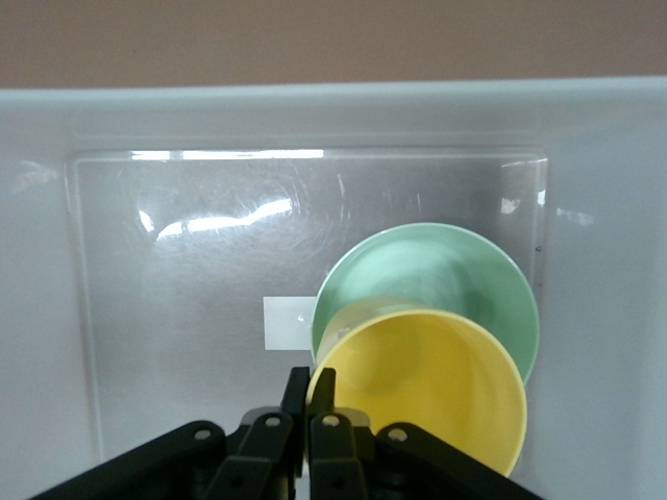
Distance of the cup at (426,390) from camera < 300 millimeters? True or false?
True.

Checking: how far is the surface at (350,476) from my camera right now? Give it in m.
0.087 meters.

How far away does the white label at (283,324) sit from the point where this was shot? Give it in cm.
26.1 centimeters.

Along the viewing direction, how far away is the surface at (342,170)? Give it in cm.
24.7 centimeters.

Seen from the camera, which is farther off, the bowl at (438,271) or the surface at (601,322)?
The bowl at (438,271).

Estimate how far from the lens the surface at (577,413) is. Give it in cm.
22.3 centimeters.

